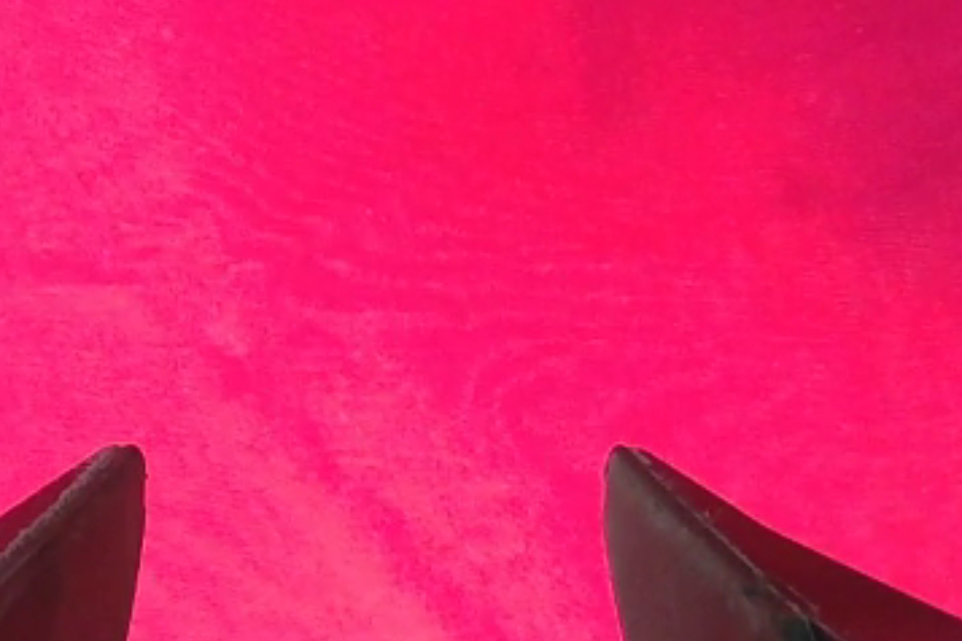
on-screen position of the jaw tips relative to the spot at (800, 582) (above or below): Above.
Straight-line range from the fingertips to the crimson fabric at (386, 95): 2.8in.
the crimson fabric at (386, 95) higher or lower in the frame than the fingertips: Higher.
